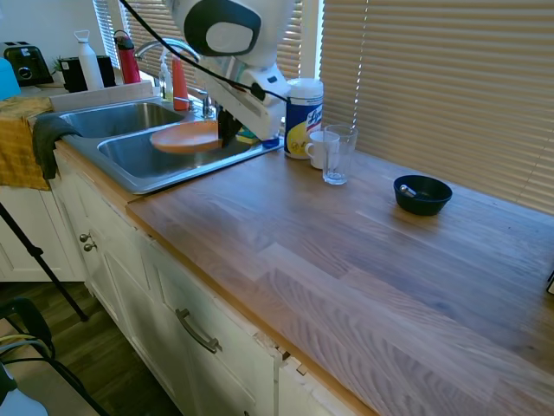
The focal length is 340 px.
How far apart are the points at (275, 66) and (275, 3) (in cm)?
10.7
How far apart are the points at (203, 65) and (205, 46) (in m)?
0.175
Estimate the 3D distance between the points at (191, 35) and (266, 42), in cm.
11.5
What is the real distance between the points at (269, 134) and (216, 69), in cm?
15.5
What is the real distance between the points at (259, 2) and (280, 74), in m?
0.135
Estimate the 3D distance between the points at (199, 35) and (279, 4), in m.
0.121
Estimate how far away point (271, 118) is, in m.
0.582
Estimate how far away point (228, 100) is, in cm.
63.7
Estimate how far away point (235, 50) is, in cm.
48.9
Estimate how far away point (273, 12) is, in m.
0.484
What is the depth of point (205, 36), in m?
0.459
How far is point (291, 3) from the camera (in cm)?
48.7
